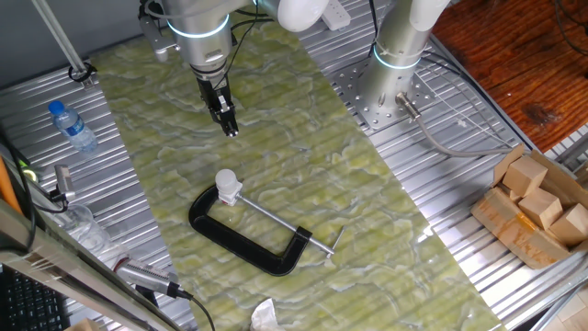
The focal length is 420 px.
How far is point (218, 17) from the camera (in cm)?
66.6
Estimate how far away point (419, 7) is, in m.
0.89
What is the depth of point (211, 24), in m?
0.67
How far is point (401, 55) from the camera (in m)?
1.04
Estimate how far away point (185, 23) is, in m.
0.65
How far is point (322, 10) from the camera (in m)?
0.66
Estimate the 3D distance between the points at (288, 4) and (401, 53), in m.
0.51
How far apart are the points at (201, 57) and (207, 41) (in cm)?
3.5
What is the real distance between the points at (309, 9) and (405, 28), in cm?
42.1
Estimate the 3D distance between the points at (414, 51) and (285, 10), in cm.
52.4
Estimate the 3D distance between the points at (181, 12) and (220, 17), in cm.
6.3
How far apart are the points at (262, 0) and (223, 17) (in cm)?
7.6
